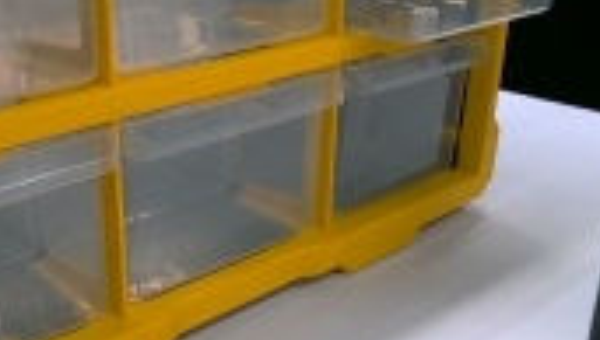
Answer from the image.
Q: Is point (163, 166) farther from the camera than point (275, 306)? Return a boolean.
A: false
Q: What depth does the camera see point (524, 222) at?
A: In this image, the depth of point (524, 222) is roughly 46.1 cm.
Q: what is distance of point (324, 292) to the camera
A: From the viewpoint of this photo, point (324, 292) is 37.4 cm away.
Q: Estimate, in the real 3D scene, the distance from point (310, 50) to point (324, 292).
A: The distance of point (310, 50) from point (324, 292) is about 11.8 cm.
